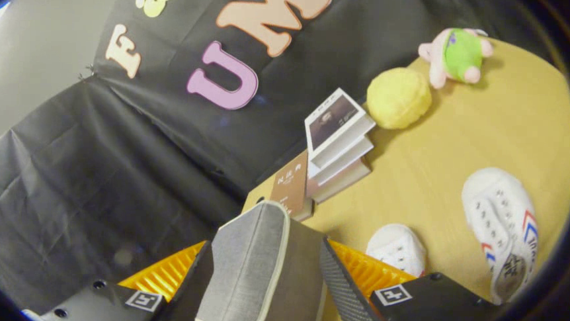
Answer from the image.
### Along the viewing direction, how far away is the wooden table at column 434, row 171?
13.0in

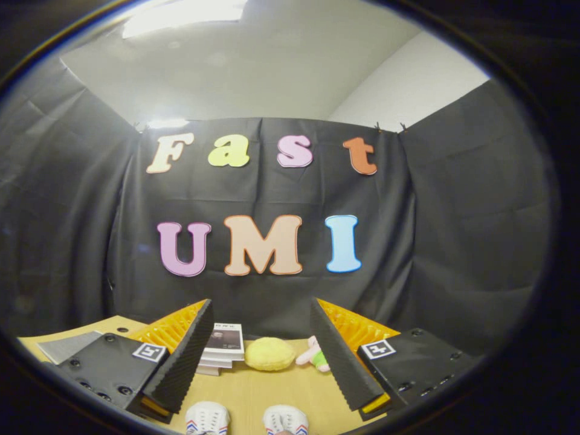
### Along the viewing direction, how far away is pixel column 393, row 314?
34.0in

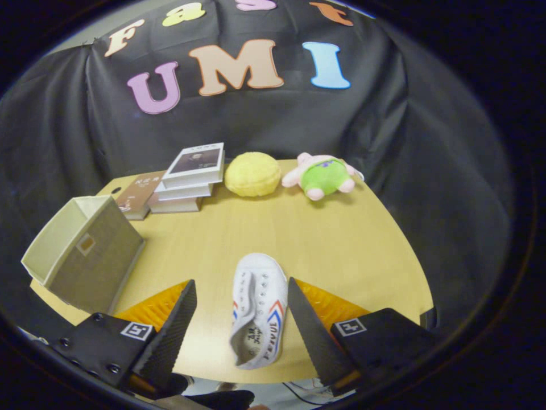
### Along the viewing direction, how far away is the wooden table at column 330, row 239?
15.6in

